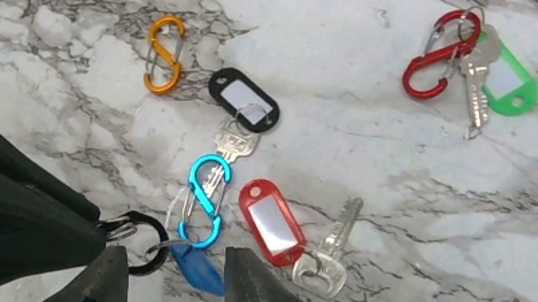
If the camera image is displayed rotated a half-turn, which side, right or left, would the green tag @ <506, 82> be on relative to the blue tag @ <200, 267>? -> Left
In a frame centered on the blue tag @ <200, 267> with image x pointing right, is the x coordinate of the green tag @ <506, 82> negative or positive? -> Positive
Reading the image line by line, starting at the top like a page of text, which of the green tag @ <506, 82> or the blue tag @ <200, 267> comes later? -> The blue tag
